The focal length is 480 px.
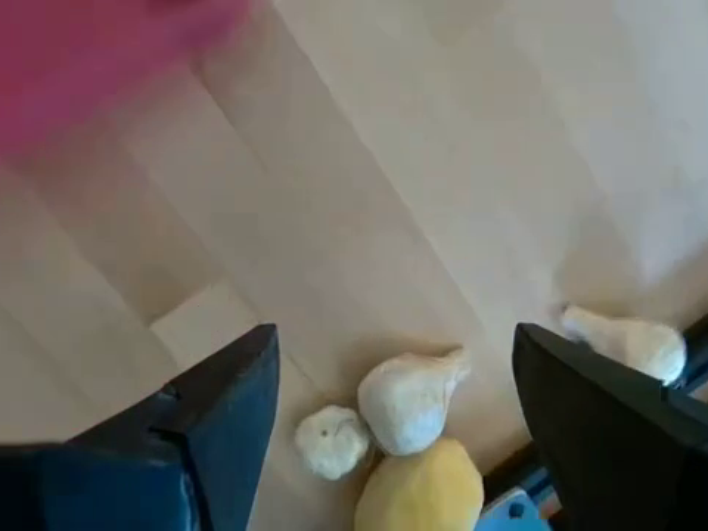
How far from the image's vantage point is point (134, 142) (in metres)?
0.22

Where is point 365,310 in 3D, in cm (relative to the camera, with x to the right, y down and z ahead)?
(0.6, 2.4, 25.6)

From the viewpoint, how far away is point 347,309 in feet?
0.83

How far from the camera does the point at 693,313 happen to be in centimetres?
28.5

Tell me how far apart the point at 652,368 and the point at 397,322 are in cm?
13.3

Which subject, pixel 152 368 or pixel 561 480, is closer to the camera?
pixel 561 480

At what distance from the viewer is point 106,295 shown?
0.23 meters

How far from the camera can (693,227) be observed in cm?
27.4

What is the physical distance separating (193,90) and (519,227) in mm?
179

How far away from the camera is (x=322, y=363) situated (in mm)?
258

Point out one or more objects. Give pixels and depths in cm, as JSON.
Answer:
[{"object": "lemon", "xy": [422, 488], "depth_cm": 23.5}]

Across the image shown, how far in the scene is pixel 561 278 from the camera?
0.882ft

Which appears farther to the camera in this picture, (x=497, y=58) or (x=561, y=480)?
(x=497, y=58)

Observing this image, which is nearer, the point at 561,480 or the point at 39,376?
the point at 561,480

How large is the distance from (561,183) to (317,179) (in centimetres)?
13.1

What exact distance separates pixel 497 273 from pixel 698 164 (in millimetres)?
129

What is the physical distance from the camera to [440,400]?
238mm

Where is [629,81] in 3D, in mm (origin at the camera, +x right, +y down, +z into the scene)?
(145, -97, 252)
